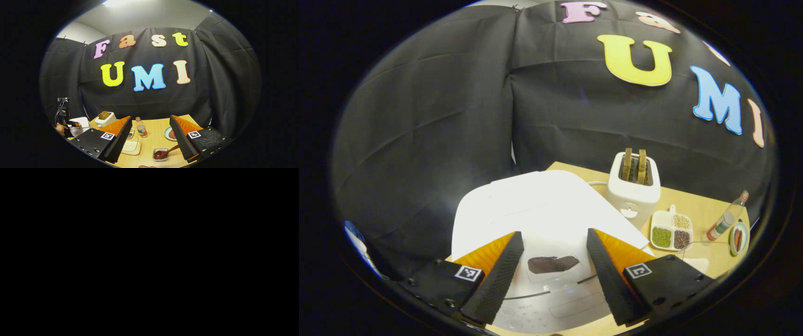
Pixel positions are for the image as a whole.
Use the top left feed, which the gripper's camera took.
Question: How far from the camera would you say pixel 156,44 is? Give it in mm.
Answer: 825

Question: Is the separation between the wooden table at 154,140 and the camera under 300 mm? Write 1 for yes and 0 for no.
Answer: 0

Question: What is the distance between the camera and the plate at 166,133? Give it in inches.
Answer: 17.9

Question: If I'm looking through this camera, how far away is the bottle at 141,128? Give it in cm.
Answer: 42.8

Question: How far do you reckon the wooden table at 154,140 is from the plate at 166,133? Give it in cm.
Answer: 10.8

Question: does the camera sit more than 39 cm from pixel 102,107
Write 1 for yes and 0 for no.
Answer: 1

